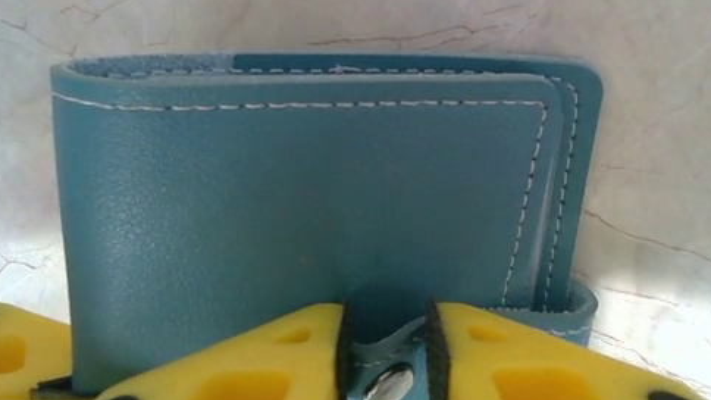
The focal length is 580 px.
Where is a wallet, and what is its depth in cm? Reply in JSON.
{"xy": [240, 190], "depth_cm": 7.9}
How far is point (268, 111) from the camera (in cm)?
7.7
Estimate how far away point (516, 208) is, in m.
0.09
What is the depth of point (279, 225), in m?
0.08
